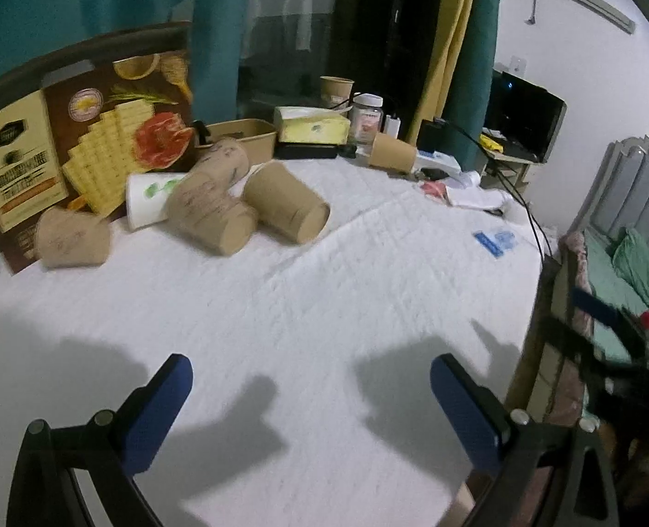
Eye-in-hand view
Range to the point at (453, 194)?

45.2 cm

If you stretched a string from the point at (502, 309) straight to the point at (273, 447), how long would it be?

28.8 cm

What depth would a depth sensor at the camera report for the point at (324, 178)?

44.9 cm

Which one's nearer, the point at (227, 208) or the point at (273, 447)?

The point at (273, 447)

Depth to the point at (200, 248), please.

29.3 cm

Between the point at (453, 194) and the point at (227, 208), how far is it?

38.0 cm

For the log: distance between the point at (200, 248) and the point at (324, 178)?

24.1 cm

